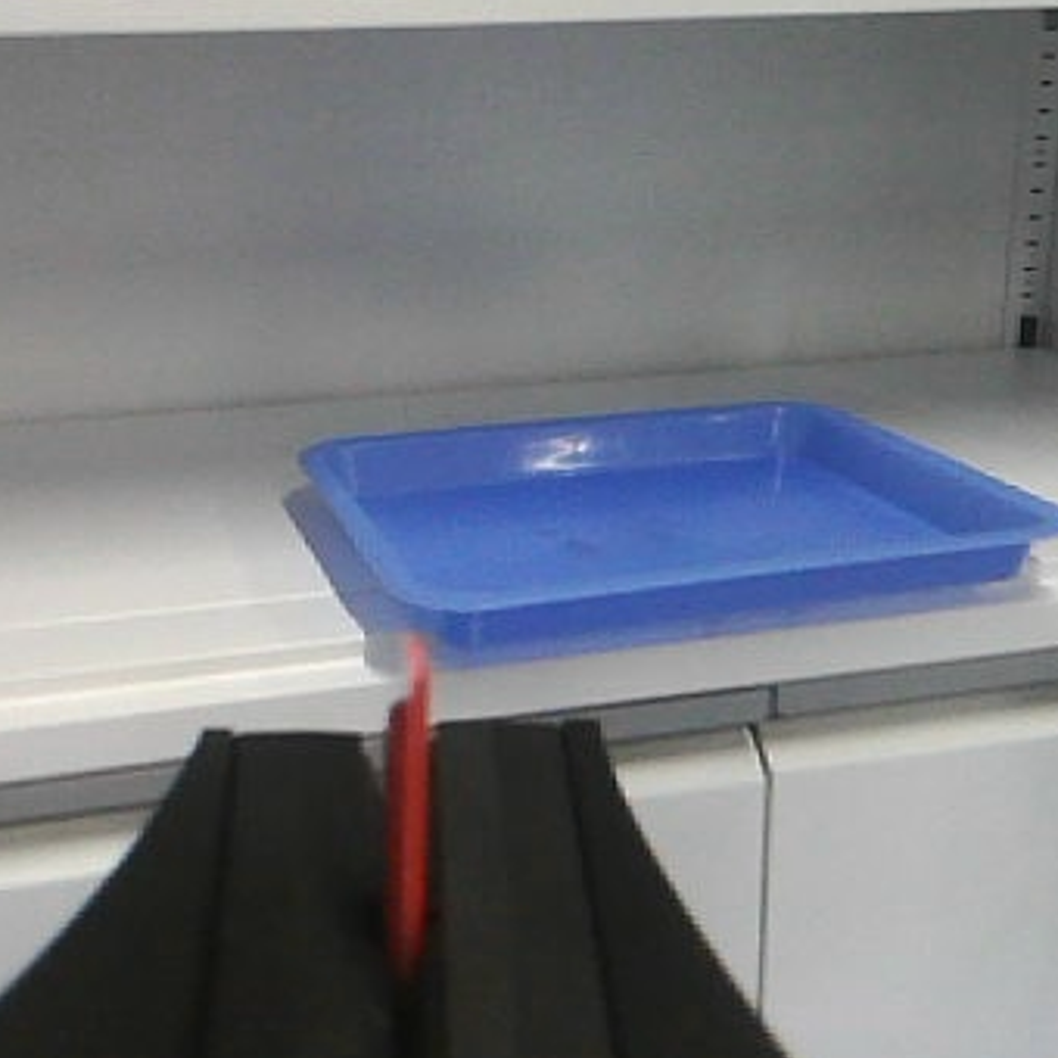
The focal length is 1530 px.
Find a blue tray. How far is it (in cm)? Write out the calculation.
Position in the image: (602, 530)
Endpoints: (360, 552), (1033, 495)
Size in pixels = √((1033 − 360)² + (552 − 495)²) = 675 px
Physical size ≈ 33.4 cm
Depth = focal length × physical size / size in pixels = 1530 × 33.4 / 675 = 75.7 cm
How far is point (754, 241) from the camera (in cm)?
111.9
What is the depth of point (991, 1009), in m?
0.757
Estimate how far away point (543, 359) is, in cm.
110.3
